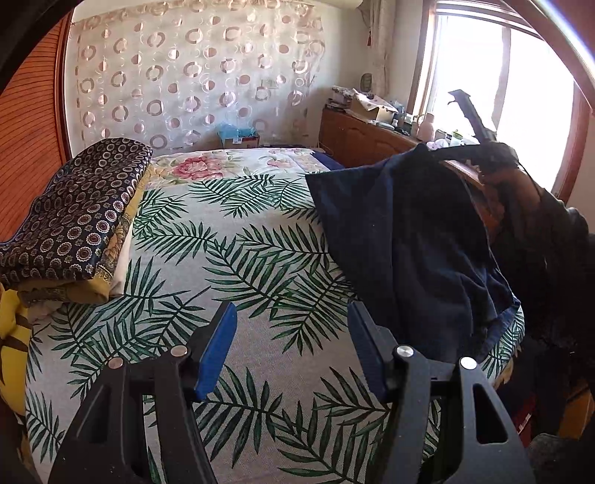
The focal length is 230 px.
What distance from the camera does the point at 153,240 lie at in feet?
0.816

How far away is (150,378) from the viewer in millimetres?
61

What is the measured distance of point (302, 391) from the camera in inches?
6.01

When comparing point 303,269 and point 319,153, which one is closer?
point 303,269

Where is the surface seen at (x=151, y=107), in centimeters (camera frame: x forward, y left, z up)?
(128.5, 109.4, 112.5)

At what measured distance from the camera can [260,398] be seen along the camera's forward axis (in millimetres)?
144

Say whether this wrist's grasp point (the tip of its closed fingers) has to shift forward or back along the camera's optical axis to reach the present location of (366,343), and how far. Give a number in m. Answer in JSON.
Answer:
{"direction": "back", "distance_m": 0.045}

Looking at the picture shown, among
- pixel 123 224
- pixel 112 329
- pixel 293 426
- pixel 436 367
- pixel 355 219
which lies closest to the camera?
pixel 436 367

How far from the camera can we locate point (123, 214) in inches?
8.08

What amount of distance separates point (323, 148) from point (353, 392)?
2202mm

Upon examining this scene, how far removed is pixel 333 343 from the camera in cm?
18.7

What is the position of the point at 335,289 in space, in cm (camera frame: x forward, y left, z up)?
(23.3, -4.5, -3.9)

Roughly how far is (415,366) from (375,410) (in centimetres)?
12.0

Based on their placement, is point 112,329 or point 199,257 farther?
point 199,257

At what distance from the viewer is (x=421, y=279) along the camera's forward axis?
20.3 cm

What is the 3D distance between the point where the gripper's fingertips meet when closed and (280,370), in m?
0.067

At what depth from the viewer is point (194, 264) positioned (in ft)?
0.762

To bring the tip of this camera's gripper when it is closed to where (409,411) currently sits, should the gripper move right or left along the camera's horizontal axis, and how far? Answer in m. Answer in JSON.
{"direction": "right", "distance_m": 0.032}

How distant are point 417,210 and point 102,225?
1.119ft

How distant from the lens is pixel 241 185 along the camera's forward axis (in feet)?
1.219

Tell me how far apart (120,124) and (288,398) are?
6.797 ft

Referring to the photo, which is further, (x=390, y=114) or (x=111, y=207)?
(x=390, y=114)

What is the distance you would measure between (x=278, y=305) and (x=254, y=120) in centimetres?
193.4

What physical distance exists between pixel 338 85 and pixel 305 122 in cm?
51.3

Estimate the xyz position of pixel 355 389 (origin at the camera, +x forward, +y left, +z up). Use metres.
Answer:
(0.156, -0.051, -0.110)

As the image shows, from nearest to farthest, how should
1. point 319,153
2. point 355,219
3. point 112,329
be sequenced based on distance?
point 112,329, point 355,219, point 319,153

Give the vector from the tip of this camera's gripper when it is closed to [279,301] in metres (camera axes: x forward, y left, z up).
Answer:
(0.084, 0.011, -0.012)
